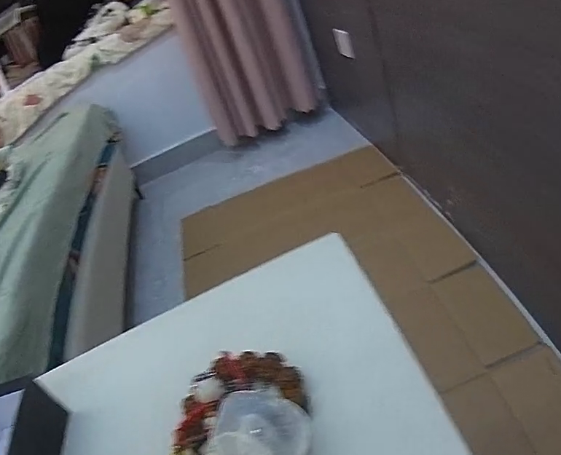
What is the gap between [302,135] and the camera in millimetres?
1748

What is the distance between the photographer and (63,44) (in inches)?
67.80

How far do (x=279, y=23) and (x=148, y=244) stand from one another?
92.5cm

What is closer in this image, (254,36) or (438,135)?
(438,135)

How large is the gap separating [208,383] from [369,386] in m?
0.107

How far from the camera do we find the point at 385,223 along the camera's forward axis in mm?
1134

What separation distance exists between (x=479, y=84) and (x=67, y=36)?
1.770 meters

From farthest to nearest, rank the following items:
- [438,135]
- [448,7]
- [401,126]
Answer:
[401,126] → [438,135] → [448,7]

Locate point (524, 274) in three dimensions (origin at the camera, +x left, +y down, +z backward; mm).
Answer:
(-457, 68, -757)

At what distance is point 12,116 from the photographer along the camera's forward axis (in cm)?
158.0

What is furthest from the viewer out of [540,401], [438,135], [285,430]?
[438,135]

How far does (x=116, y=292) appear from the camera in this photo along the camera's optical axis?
3.483ft

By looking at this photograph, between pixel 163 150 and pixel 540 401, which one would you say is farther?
pixel 163 150

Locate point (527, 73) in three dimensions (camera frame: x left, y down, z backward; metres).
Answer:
(-0.338, -0.246, -0.552)

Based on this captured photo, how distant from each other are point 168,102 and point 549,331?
157.9 centimetres

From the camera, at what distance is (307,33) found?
170.6 cm

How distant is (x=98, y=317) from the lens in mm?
887

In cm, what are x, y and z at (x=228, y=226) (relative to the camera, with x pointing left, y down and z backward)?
(15.9, -0.7, -137.6)

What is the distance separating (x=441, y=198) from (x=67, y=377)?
3.044ft

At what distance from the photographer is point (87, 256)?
38.82 inches

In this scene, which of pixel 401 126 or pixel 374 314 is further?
pixel 401 126

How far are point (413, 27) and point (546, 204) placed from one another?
1.529ft

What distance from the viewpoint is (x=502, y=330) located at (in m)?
0.766
